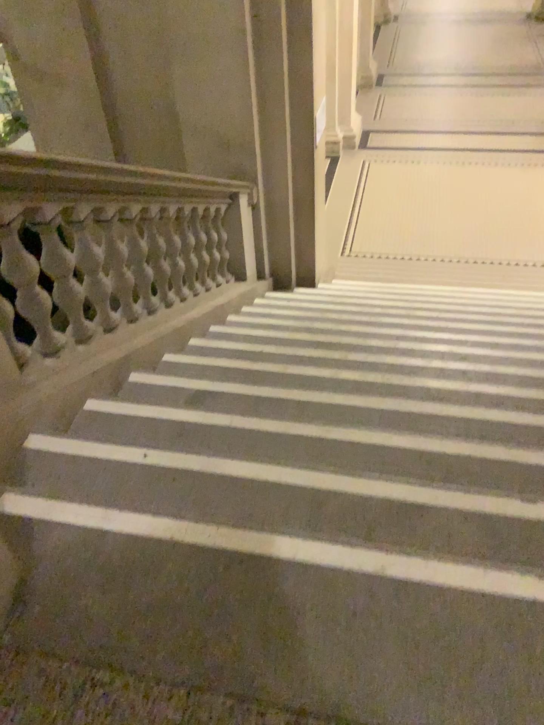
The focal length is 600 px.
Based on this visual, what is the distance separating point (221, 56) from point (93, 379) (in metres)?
2.61

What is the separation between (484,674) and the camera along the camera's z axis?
1099 millimetres

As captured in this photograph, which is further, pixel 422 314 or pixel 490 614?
pixel 422 314

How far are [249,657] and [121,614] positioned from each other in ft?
0.91

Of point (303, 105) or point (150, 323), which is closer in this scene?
point (150, 323)

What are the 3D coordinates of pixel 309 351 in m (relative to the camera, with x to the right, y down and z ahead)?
(0.19, -0.02, 3.05)

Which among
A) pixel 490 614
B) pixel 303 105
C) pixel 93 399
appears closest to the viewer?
pixel 490 614

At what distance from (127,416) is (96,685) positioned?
3.45 feet

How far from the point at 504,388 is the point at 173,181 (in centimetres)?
177

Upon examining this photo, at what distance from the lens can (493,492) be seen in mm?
1625

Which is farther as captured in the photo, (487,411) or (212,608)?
(487,411)

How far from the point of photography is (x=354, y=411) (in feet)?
7.38

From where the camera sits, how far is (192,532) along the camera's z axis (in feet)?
4.39

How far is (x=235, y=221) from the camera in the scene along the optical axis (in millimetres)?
4133

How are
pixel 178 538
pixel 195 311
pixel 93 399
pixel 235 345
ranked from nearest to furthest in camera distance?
1. pixel 178 538
2. pixel 93 399
3. pixel 235 345
4. pixel 195 311

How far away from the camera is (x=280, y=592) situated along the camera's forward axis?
1.24 m

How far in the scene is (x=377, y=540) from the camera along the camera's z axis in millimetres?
1303

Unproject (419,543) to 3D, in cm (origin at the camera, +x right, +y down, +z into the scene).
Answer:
(34, 44, 139)

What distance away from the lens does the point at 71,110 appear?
4.27m

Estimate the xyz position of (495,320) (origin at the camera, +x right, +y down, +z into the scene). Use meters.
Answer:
(1.47, -0.23, 3.93)

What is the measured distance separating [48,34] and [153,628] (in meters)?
4.06

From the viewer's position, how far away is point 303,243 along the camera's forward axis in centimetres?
498

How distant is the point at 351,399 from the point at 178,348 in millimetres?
991
